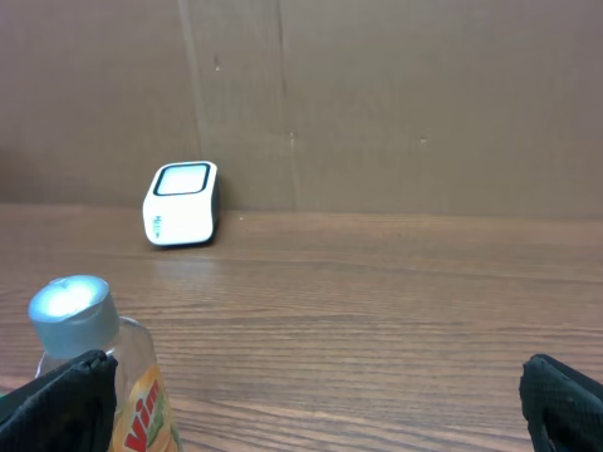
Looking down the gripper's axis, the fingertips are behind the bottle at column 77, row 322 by 6.2 cm.
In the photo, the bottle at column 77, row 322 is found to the left of the gripper.
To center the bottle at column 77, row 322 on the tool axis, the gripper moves 10.3 cm to the left and 3.4 cm down.
